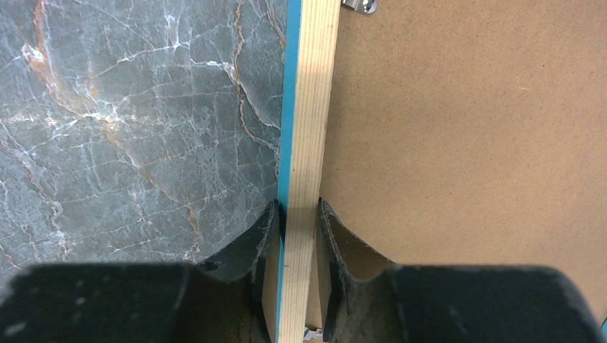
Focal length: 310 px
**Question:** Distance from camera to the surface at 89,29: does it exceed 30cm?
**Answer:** no

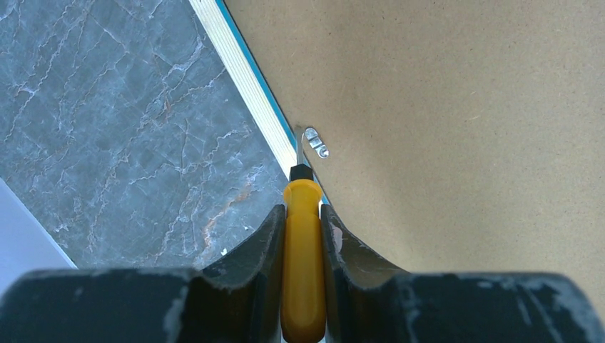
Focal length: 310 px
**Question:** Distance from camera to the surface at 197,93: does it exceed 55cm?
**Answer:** no

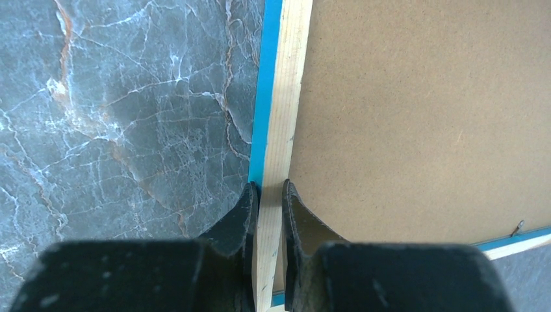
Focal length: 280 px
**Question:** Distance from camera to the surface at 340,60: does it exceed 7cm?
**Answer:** yes

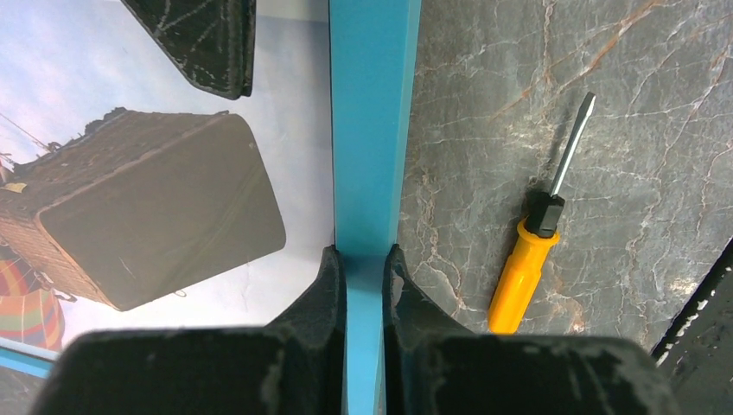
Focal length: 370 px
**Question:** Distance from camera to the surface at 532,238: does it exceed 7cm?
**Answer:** yes

